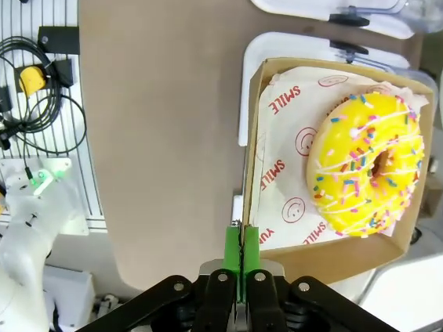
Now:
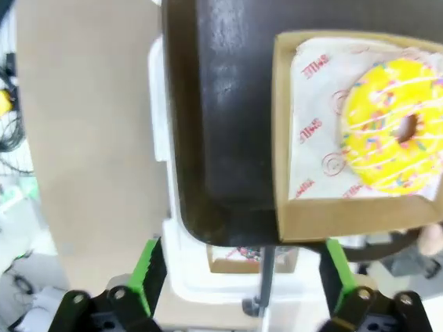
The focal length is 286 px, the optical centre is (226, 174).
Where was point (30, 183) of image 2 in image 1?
[62, 164]
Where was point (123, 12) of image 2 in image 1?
[212, 6]
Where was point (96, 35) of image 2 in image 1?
[181, 23]
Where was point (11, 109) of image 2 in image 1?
[44, 86]
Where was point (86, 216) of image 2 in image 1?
[148, 197]
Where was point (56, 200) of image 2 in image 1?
[115, 183]
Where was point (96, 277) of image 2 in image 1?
[146, 255]
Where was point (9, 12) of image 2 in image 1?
out of view
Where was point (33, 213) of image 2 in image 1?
[64, 195]
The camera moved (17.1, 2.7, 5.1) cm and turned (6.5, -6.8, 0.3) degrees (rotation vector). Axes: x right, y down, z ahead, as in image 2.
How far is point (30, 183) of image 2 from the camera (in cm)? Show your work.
Match in image 1: (62, 164)
Lens distortion: too large to triangulate
Depth ≈ 60.6 cm
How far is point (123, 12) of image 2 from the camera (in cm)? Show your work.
Match in image 1: (212, 6)
Lens distortion: too large to triangulate
Depth ≈ 34.4 cm
